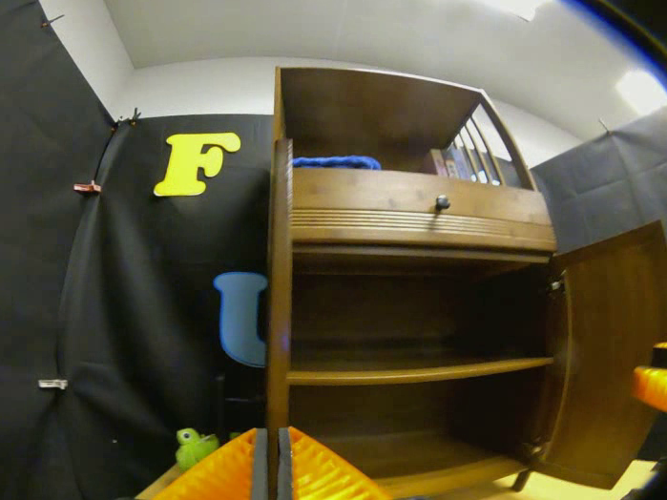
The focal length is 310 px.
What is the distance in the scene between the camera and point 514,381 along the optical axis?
0.599 metres

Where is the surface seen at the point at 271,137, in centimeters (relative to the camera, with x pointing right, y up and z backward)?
(-22.0, 50.6, -111.3)

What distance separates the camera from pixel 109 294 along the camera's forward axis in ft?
2.461

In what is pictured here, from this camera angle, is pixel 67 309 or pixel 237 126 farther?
pixel 237 126

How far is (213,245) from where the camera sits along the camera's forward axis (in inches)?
35.58

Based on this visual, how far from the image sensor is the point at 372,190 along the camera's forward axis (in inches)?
20.76

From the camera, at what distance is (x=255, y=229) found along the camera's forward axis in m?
0.956

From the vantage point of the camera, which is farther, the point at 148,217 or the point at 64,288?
the point at 148,217

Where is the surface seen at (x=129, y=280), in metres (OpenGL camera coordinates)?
(-0.622, -0.091, -0.782)

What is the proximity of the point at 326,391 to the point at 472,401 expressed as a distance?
46.7cm

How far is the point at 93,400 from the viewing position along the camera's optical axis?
60.4cm

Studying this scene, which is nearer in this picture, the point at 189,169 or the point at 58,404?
the point at 58,404

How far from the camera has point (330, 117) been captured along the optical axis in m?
0.899

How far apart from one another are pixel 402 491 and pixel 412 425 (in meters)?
0.359

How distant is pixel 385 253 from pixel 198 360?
66.9 centimetres

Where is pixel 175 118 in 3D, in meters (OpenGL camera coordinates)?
(-0.619, 0.657, -1.054)

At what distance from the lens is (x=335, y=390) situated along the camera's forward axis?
764 mm

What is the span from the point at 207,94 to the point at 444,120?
1434mm

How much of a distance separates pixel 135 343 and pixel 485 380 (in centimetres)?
105.6

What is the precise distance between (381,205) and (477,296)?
0.548 metres

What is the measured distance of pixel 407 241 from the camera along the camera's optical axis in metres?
0.500
